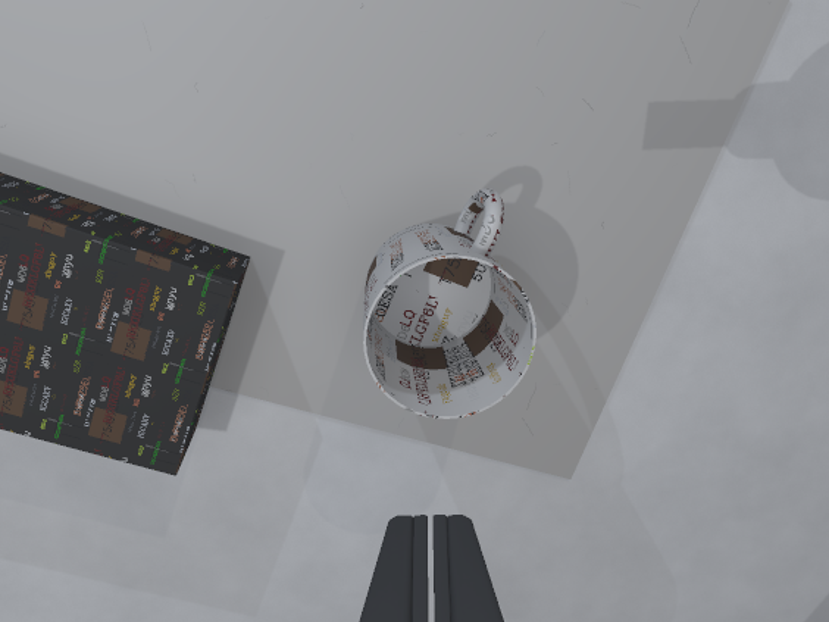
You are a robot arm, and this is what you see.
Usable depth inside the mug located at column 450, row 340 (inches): 3.6
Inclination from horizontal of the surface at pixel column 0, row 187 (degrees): 90
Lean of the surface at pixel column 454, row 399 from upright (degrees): 1
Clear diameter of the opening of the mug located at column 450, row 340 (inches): 3.2
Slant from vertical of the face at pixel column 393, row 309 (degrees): 90
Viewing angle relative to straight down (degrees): 19
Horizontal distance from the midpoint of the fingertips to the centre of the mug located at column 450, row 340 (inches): 2.5
